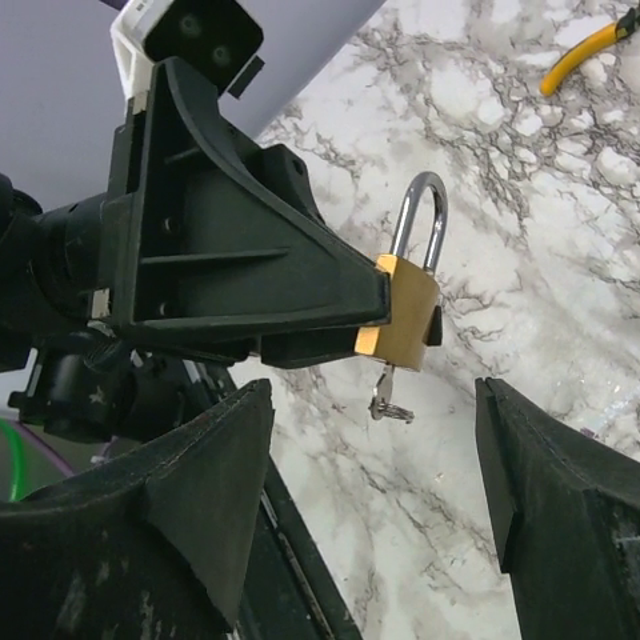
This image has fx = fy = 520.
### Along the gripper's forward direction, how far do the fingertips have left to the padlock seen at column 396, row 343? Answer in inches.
0.6

